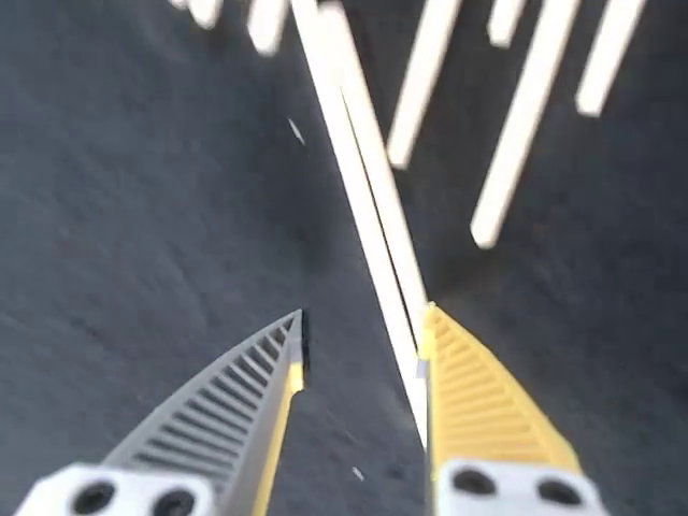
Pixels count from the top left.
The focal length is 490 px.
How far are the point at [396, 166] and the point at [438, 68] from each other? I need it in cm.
2.5 cm

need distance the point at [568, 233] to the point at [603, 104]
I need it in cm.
3.1 cm

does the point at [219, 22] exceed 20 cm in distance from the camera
no

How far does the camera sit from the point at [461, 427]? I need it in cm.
8.9 cm

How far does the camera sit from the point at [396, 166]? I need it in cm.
12.6 cm

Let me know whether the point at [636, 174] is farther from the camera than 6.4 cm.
yes

